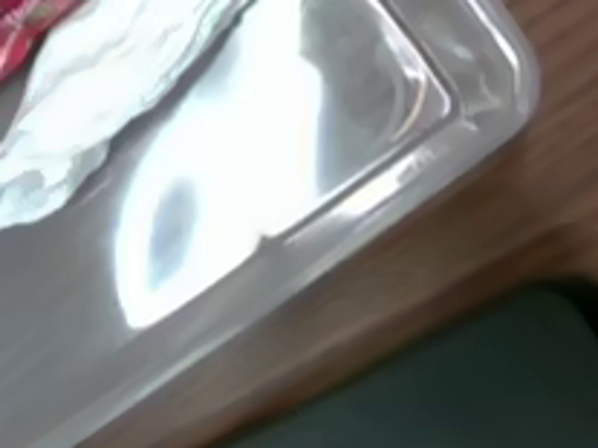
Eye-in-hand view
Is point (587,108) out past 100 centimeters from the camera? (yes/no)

no

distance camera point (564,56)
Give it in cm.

38.9 centimeters

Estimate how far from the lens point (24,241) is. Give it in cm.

39.7 centimeters

